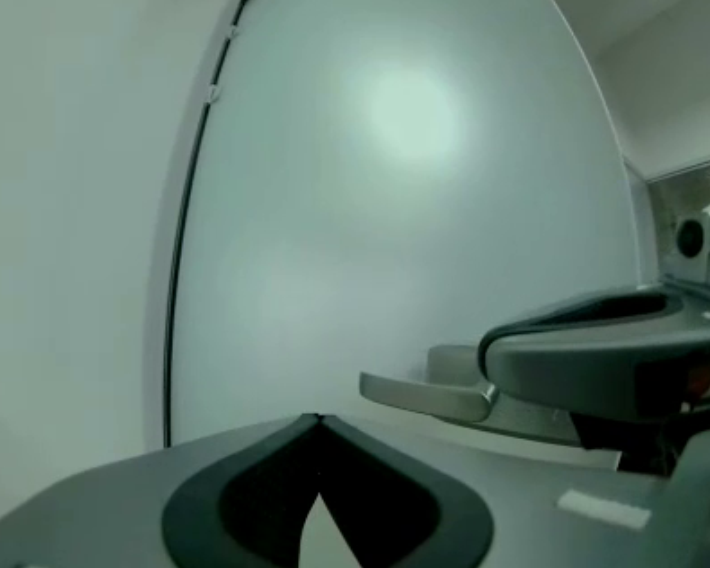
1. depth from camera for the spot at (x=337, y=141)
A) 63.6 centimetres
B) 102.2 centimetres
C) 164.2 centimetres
A
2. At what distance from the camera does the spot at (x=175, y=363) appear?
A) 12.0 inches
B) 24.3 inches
B
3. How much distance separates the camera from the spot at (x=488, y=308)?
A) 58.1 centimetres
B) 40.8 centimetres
A
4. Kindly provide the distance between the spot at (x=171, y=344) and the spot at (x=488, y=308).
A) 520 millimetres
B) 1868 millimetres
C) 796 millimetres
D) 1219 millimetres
C
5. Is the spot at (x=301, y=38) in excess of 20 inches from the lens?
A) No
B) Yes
B
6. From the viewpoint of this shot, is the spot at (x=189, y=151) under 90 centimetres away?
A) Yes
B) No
A
